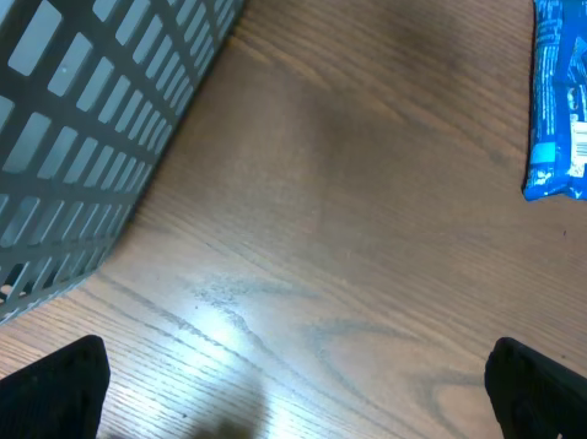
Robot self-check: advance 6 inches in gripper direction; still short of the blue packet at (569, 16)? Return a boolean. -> true
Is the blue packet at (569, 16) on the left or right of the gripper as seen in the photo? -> Right!
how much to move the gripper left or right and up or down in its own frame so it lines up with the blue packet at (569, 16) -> Right by 9.8 inches, up by 3.2 inches
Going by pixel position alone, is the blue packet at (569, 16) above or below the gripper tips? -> Above
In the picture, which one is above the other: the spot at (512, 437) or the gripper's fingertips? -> The gripper's fingertips
